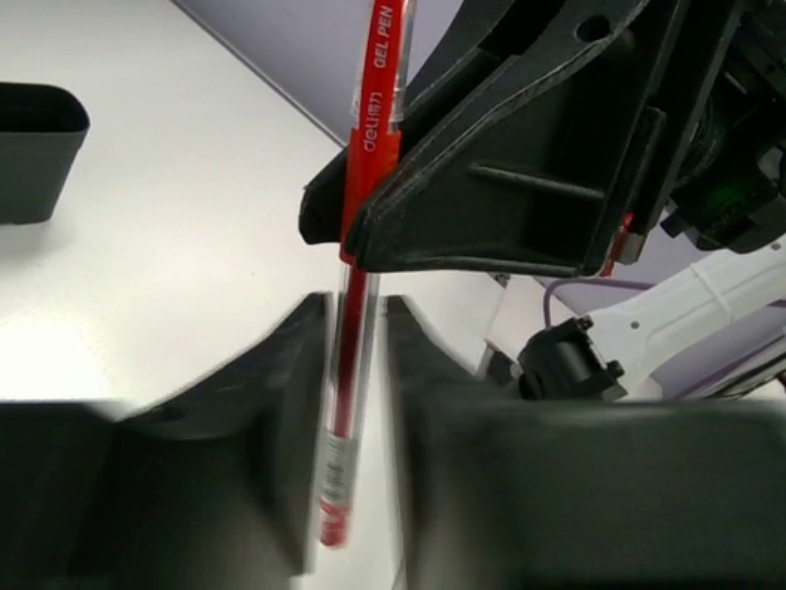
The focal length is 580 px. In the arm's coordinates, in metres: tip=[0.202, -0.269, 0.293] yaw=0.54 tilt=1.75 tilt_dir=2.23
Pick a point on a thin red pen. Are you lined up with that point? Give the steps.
Thin red pen: at (378, 97)
Going straight down, the gripper lands at: (355, 304)
Gap right in the image ≈ -0.024 m (as if seen from straight overhead; perspective puts the point's pixel right of the landing spot)
Gap up in the image ≈ 0.001 m
Image right, in the arm's axes = (cos(yaw), sin(yaw)) = (cos(0.54), sin(0.54)) = (0.858, 0.514)
Image up, in the arm's axes = (-sin(yaw), cos(yaw)) = (-0.514, 0.858)
Move = gap right × image right + gap up × image up = -0.024 × (0.858, 0.514) + 0.001 × (-0.514, 0.858) = (-0.021, -0.011) m
Goal = tip + move = (0.202, -0.269) + (-0.021, -0.011) = (0.181, -0.280) m
Distance to move = √((-0.021)² + (-0.011)²) = 0.024 m
Lined up (within 0.02 m)? 0.024 ≥ 0.02, so no
